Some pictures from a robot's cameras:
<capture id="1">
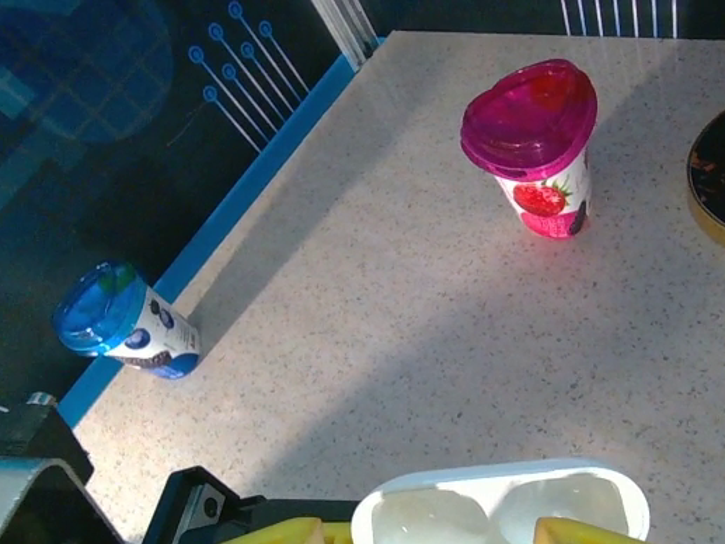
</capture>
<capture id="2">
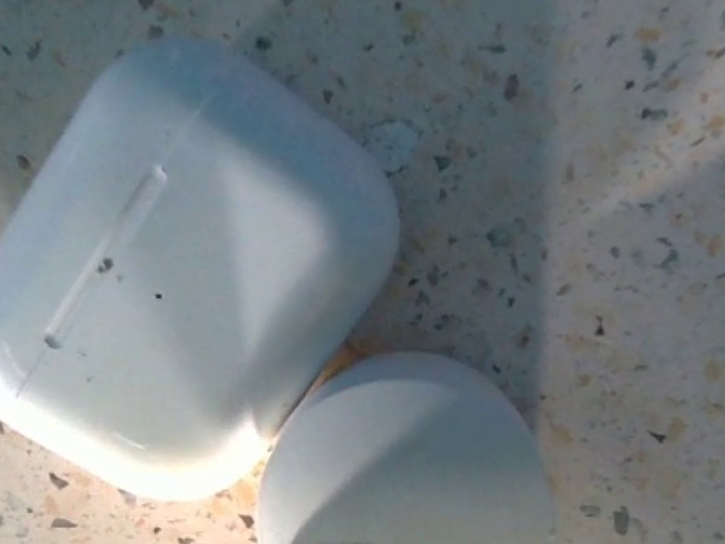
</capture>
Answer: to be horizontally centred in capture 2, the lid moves right.
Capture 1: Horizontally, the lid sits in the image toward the right.
